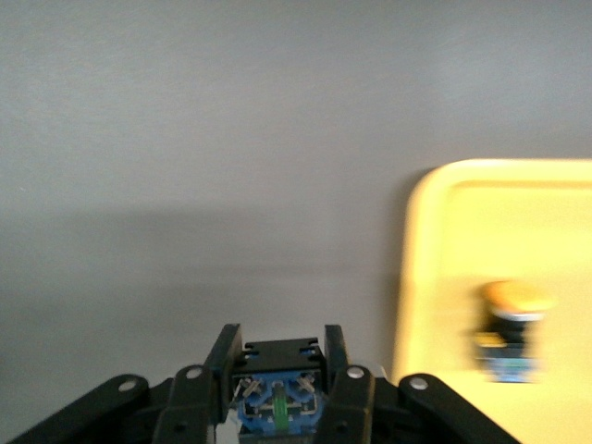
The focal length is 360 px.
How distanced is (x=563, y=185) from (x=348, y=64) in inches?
7.34

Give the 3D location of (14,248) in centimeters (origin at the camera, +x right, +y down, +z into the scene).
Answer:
(-25.4, 2.2, 31.7)

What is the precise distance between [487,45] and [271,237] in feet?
0.718

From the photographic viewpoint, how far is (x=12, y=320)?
33.5cm

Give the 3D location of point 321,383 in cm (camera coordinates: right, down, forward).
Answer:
(0.8, 5.9, 13.0)

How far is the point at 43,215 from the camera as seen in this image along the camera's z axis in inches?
12.13

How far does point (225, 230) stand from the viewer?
0.303m

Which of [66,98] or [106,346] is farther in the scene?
[106,346]

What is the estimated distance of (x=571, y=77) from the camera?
262 mm

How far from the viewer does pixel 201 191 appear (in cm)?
29.6

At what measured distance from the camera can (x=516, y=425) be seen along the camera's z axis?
337 mm

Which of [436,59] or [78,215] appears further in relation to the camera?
[78,215]

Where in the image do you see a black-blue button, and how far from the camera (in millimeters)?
(277,383), 129 millimeters

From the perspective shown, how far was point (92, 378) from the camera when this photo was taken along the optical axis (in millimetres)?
346

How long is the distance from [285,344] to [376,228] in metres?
0.168

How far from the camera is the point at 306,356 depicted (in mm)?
138

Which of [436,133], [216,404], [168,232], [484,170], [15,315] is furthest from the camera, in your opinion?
[15,315]

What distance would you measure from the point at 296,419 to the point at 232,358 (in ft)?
0.108
